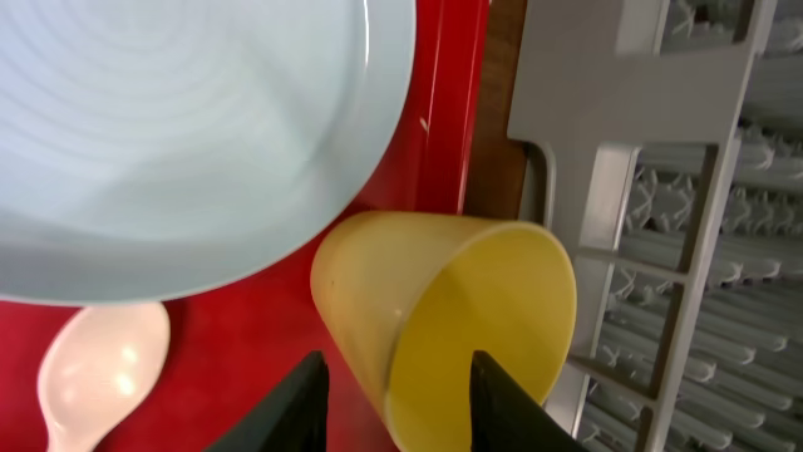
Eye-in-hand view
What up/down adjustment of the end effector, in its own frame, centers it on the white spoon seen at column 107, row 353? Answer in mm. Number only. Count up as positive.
-23
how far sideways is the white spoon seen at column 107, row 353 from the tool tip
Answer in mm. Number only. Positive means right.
-95
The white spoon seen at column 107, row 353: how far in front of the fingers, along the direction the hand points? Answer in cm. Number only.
2.9
